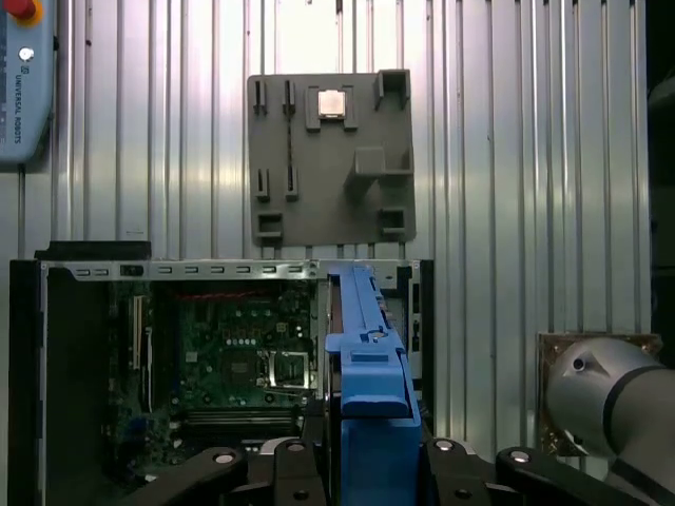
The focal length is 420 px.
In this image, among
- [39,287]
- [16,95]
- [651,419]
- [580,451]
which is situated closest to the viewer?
[39,287]

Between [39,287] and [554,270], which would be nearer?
[39,287]

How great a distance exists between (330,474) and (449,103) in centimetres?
52.3

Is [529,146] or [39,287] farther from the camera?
[529,146]

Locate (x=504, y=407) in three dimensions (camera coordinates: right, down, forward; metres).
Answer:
(0.220, 0.193, 0.541)

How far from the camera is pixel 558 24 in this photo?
1.826 feet

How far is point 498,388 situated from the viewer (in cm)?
54.1

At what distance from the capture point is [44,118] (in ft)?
1.599

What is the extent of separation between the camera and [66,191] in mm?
521

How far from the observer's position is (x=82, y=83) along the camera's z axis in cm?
52.4

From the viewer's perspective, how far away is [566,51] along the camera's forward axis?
556 mm

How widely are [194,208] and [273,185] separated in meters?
0.105

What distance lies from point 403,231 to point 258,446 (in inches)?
12.07

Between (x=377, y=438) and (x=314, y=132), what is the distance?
463 millimetres

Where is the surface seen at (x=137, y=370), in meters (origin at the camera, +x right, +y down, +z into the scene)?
(-0.239, 0.135, 0.501)

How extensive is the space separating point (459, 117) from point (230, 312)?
1.271 feet

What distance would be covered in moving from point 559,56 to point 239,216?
0.476m

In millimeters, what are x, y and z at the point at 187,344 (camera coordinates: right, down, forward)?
(-181, 103, 507)

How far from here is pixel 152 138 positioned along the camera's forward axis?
527mm

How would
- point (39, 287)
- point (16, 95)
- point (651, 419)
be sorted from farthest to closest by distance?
point (16, 95) → point (651, 419) → point (39, 287)

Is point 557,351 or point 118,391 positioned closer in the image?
point 118,391

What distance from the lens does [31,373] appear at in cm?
34.7

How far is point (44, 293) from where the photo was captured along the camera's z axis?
353 millimetres
